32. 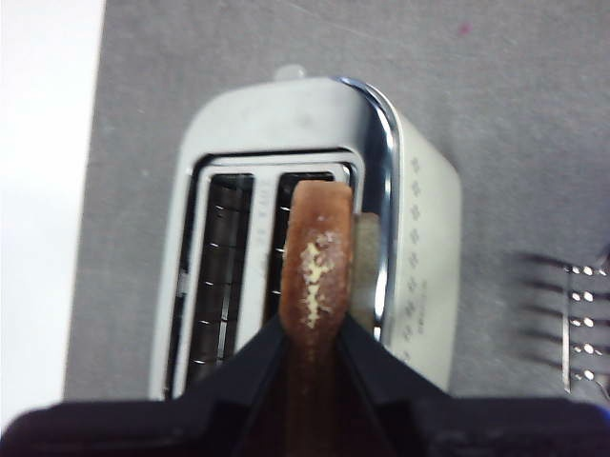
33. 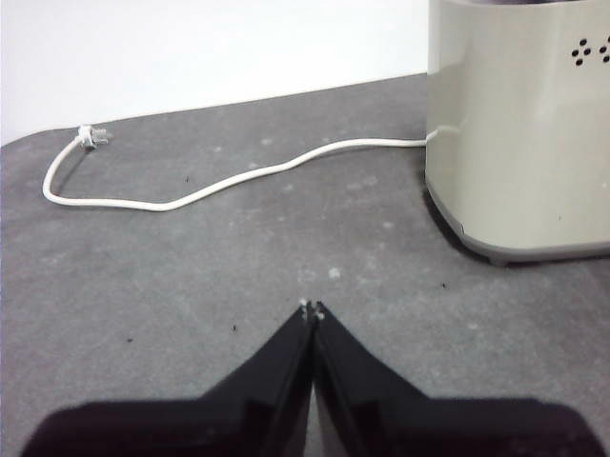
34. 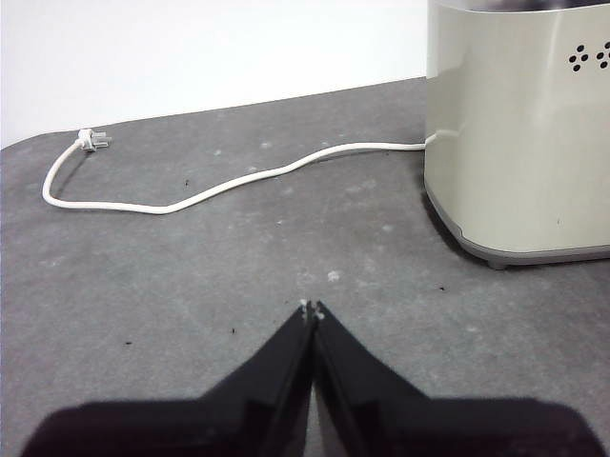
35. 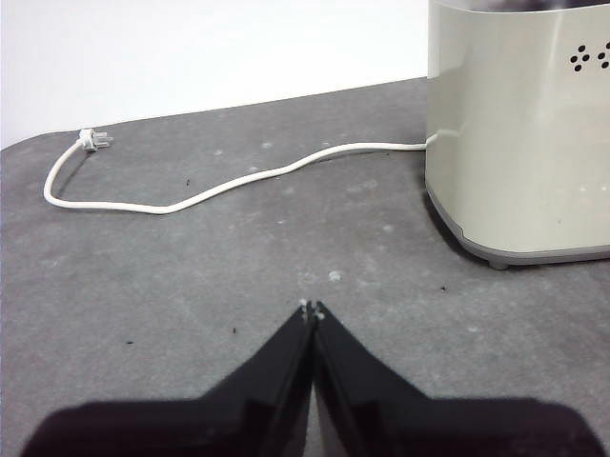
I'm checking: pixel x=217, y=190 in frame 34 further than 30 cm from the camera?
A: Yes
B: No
A
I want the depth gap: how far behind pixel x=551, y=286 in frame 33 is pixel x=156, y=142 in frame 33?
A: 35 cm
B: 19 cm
A
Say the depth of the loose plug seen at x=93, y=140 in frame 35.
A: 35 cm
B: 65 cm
B
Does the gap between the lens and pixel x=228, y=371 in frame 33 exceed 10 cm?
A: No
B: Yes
B
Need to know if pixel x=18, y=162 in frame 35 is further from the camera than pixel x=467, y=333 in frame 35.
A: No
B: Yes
B
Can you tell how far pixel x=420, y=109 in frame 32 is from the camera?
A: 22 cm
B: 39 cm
B
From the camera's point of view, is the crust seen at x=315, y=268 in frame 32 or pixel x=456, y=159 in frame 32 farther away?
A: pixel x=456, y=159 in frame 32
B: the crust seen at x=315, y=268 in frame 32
A
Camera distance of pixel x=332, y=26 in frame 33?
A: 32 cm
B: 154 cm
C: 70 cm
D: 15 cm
C
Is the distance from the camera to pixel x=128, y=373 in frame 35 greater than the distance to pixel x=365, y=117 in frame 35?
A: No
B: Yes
A
